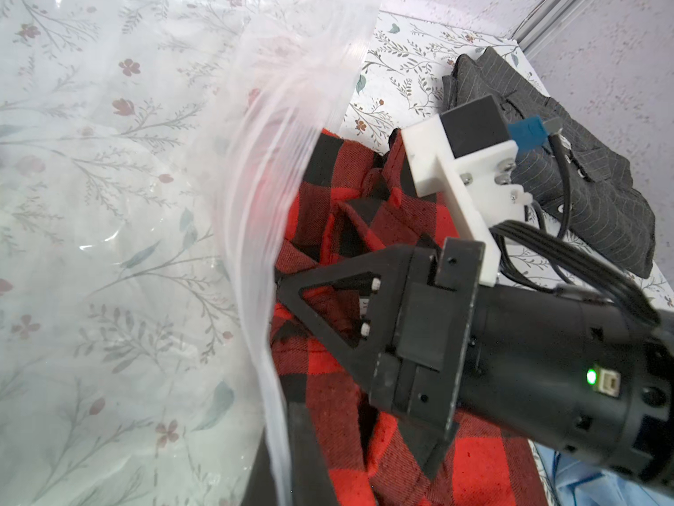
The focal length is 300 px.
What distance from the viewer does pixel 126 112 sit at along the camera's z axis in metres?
0.20

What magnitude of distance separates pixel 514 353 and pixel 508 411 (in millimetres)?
18

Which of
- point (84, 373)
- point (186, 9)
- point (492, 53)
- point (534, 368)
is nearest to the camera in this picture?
point (534, 368)

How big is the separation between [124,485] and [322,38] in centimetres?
38.4

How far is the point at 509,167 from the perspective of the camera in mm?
149

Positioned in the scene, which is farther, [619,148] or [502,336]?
[619,148]

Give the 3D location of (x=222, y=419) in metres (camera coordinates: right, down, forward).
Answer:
(-0.065, 0.087, 0.158)

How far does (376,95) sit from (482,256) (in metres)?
0.26

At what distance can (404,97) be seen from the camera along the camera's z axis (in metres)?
0.34

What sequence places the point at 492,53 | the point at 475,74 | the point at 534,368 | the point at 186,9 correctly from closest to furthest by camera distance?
1. the point at 534,368
2. the point at 186,9
3. the point at 475,74
4. the point at 492,53

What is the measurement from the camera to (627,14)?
50.6cm

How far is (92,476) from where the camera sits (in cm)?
12.6

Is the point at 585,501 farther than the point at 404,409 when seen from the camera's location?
Yes

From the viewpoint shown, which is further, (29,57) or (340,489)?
(29,57)

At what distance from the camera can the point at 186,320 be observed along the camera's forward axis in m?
0.17

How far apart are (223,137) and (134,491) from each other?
0.702 feet

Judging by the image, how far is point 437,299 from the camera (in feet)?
0.38

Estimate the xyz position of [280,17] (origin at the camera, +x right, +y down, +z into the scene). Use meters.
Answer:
(-0.061, -0.230, 0.305)

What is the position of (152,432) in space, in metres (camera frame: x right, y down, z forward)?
(-0.096, 0.087, 0.143)

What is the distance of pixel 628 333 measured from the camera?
0.363ft

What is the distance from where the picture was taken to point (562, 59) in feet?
1.89

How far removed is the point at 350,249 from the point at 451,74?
12.01 inches
